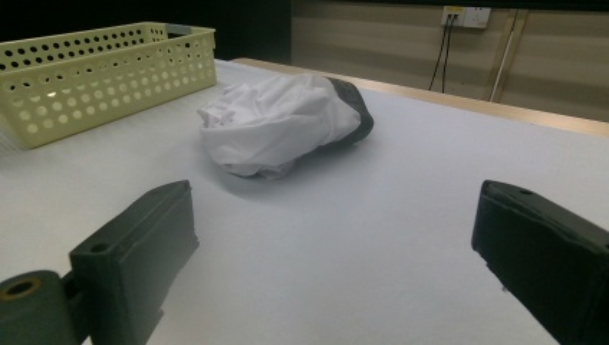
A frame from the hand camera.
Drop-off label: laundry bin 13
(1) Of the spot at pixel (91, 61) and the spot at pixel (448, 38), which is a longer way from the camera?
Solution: the spot at pixel (448, 38)
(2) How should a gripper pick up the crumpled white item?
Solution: Pinch a raised fold and lift
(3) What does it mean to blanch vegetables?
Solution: Boil briefly, then cool in ice water
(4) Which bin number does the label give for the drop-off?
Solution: Bin 13
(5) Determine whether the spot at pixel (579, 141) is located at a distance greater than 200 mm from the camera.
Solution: yes
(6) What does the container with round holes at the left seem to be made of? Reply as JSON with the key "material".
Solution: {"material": "plastic"}
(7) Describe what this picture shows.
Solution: A crumpled white and grey piece of fabric lies on a white-topped table near a yellow-green basket, with two dark gripper fingers in the foreground.
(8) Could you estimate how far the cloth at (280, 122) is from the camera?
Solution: roughly 250 mm
